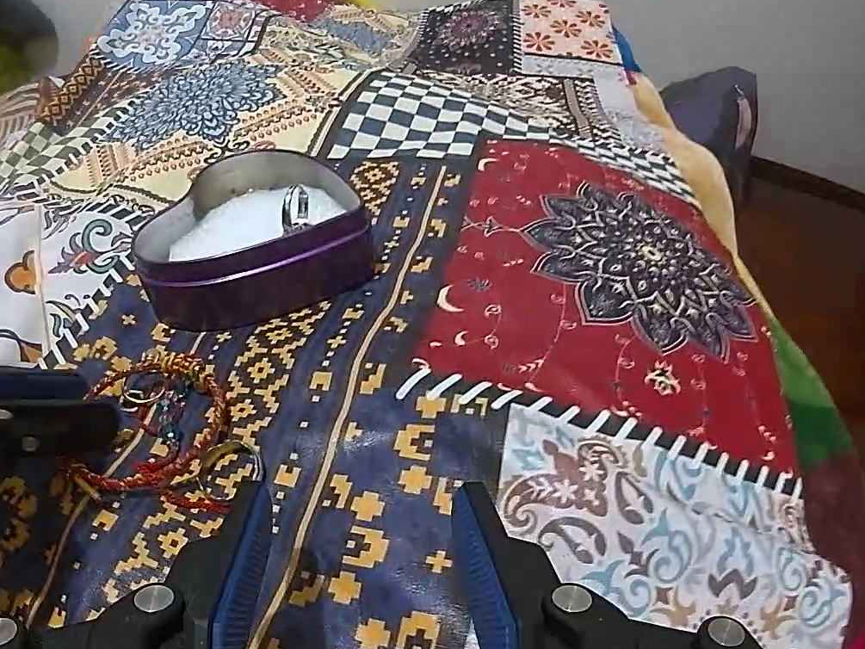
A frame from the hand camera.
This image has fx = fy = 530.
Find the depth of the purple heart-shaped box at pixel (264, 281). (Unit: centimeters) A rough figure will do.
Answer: 20 cm.
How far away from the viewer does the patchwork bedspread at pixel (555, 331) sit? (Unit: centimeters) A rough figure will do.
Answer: 19 cm.
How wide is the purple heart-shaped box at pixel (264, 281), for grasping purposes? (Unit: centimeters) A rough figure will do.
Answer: 9 cm.
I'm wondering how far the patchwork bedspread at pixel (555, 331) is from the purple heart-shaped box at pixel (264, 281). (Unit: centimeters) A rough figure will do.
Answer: 11 cm.
